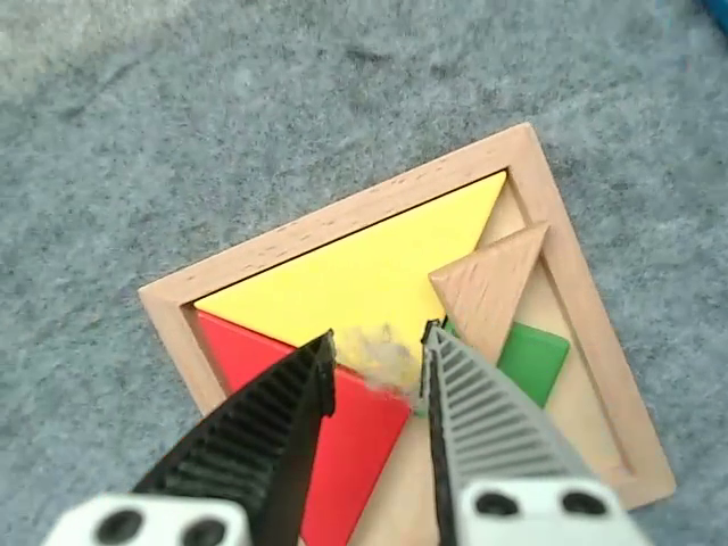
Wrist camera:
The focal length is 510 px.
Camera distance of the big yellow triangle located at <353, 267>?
The big yellow triangle located at <353, 267> sits about 0.144 m away.

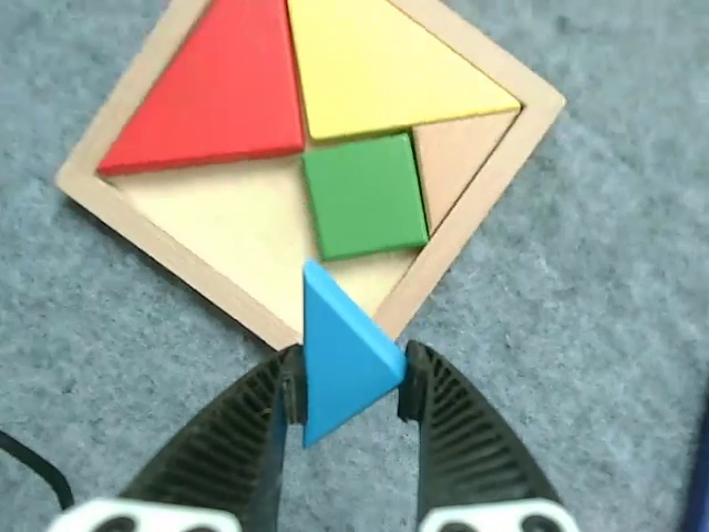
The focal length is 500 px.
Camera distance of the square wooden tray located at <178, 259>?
The square wooden tray located at <178, 259> sits about 0.163 m away.

